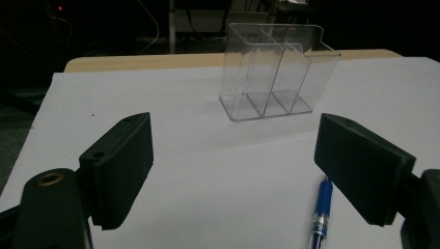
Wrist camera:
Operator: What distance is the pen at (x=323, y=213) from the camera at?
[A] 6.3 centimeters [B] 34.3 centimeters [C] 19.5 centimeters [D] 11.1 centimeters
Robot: C
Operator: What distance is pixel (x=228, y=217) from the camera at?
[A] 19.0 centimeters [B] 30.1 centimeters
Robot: A
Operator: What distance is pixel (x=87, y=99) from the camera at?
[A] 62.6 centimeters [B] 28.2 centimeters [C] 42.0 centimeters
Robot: B
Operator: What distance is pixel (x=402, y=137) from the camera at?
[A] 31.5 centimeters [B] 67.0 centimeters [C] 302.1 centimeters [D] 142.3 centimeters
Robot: A
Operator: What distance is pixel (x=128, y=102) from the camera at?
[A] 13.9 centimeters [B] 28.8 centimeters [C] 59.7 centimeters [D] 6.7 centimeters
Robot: B
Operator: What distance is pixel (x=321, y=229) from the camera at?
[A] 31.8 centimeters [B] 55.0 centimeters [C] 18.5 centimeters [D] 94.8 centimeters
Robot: C
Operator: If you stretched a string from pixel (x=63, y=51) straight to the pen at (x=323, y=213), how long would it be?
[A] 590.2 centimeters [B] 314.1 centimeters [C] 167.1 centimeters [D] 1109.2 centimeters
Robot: C
